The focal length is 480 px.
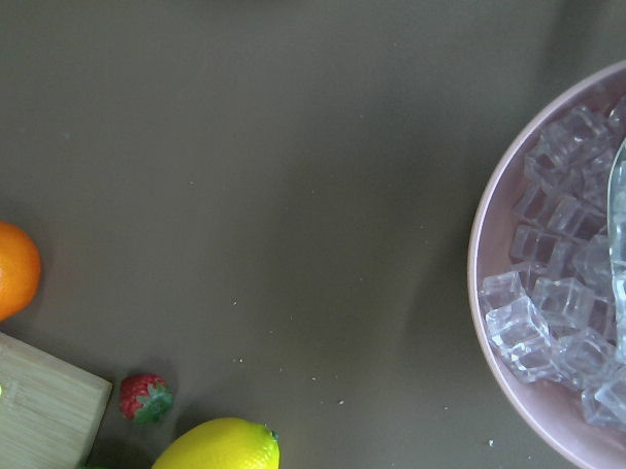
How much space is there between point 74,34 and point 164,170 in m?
0.121

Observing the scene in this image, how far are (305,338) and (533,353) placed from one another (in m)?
0.143

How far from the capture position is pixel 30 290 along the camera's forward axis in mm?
328

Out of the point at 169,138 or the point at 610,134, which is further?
the point at 169,138

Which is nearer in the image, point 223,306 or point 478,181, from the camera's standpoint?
point 478,181

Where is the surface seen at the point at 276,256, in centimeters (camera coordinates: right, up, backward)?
(-2.5, -1.5, -32.8)

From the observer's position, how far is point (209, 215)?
333mm

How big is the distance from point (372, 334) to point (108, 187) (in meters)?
0.214

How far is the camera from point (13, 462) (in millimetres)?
333

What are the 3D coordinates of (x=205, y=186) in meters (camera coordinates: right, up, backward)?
(-0.075, 0.034, -0.334)

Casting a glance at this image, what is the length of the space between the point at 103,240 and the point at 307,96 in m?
0.178

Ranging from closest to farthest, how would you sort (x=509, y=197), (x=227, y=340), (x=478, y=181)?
(x=509, y=197) → (x=478, y=181) → (x=227, y=340)

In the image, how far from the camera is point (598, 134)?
0.234 meters

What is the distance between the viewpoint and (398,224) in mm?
317

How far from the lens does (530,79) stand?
0.307 metres

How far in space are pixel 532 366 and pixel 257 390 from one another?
0.583 feet

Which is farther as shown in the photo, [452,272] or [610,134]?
[452,272]

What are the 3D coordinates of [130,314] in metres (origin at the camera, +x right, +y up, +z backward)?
(-0.130, -0.058, -0.341)

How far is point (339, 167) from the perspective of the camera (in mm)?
322

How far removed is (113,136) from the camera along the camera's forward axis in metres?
0.342

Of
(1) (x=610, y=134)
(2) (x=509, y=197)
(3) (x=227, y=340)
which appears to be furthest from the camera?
(3) (x=227, y=340)

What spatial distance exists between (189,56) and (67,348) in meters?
0.228

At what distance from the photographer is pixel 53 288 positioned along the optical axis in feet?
1.142
